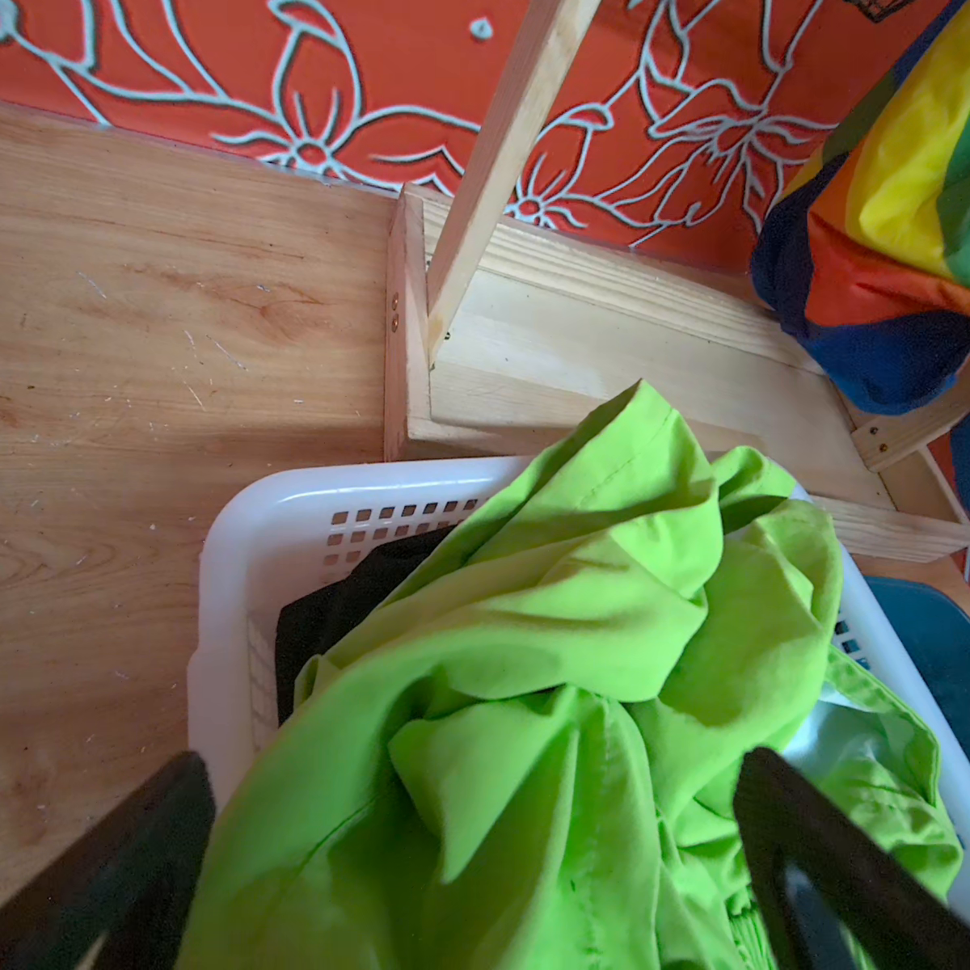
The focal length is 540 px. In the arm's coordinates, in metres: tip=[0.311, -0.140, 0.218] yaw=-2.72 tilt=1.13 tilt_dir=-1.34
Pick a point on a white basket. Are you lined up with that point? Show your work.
White basket: at (291, 537)
Where the gripper would land if it went straight down: (300, 845)
Gap right in the picture ≈ -0.033 m
Gap up in the picture ≈ 0.094 m
Picture right, in the arm's axes = (cos(yaw), sin(yaw)) = (cos(-2.72), sin(-2.72)) = (-0.912, -0.409)
Picture up, in the arm's axes = (-sin(yaw), cos(yaw)) = (0.409, -0.912)
Move = gap right × picture right + gap up × picture up = -0.033 × (-0.912, -0.409) + 0.094 × (0.409, -0.912) = (0.069, -0.072) m
Goal = tip + move = (0.311, -0.140) + (0.069, -0.072) = (0.380, -0.212) m
Length of the move = √(0.069² + (-0.072)²) = 0.100 m
Lined up (within 0.02 m)? 0.100 ≥ 0.02, so no
